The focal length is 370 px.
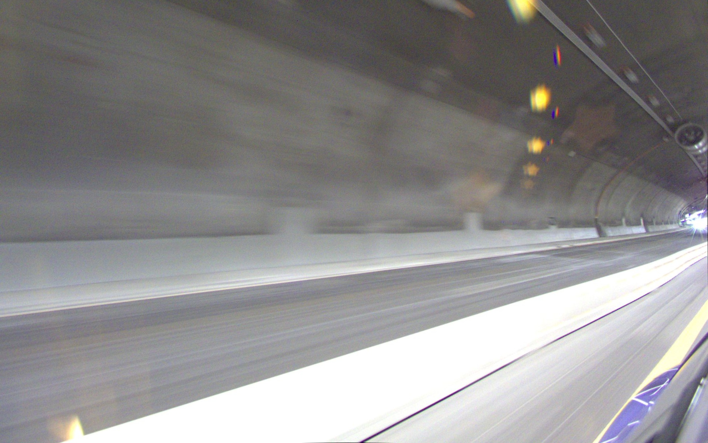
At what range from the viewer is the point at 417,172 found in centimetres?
1432

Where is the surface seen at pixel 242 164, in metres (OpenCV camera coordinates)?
(-2.83, -1.33, 9.71)

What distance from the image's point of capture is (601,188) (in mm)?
29242

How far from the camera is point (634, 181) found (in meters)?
33.9

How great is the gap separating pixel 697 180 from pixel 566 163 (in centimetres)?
4835

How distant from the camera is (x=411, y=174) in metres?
14.1

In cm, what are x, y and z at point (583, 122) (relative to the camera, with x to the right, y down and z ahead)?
(1234, -478, 1926)

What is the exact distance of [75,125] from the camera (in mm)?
7322

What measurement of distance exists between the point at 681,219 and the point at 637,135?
7252 cm

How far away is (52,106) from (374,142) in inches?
332

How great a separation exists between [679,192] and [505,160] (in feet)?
182

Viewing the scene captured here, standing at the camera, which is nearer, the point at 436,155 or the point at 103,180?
the point at 103,180

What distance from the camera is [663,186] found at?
43.1 m

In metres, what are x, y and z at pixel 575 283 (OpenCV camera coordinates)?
(5.31, 1.49, 8.59)

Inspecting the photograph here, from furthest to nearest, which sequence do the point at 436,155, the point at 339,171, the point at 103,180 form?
1. the point at 436,155
2. the point at 339,171
3. the point at 103,180

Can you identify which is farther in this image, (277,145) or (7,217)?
(277,145)

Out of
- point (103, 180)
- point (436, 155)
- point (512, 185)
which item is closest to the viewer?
point (103, 180)

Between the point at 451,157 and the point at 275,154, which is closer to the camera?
the point at 275,154

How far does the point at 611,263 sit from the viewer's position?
12.6 m

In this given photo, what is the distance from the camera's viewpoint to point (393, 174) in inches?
530

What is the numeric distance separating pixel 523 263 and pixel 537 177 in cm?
1044

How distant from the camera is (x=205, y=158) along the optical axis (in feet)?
29.8

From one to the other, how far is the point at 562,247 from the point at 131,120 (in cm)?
2031
